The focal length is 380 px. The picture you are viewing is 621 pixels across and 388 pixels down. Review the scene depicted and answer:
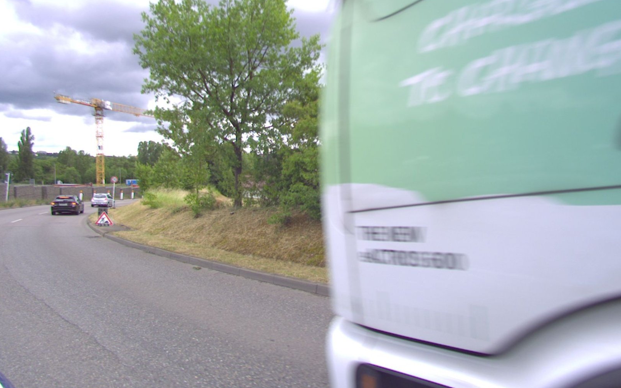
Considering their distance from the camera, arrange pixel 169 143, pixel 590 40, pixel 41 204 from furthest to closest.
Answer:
pixel 41 204
pixel 169 143
pixel 590 40

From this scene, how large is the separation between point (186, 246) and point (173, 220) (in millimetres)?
4366

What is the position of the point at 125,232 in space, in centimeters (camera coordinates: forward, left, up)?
(1749, 850, -173)

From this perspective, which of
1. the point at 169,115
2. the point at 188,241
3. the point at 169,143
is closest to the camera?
the point at 188,241

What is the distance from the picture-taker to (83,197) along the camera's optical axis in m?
54.2

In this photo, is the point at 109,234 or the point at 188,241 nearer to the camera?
the point at 188,241

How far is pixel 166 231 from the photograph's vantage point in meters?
14.3

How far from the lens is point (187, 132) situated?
17347 millimetres

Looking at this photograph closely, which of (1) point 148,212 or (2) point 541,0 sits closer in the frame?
(2) point 541,0

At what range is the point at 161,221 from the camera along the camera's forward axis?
16.4 m

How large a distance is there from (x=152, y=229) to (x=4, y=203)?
28.4 metres

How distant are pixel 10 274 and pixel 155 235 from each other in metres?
6.52

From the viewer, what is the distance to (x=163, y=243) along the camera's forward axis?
12303 mm

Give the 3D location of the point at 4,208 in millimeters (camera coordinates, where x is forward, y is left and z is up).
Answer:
(31984, 26008, -1229)

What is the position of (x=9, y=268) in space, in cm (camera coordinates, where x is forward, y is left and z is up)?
(858, 685, -165)

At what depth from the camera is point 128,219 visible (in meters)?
21.7

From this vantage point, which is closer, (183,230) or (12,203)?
(183,230)

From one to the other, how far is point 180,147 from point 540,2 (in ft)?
59.4

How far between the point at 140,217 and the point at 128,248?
9493 mm

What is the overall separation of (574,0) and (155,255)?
1043cm

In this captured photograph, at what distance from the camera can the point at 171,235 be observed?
13488 millimetres

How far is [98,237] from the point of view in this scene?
50.2 ft

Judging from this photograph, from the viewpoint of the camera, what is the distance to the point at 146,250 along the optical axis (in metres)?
10.8
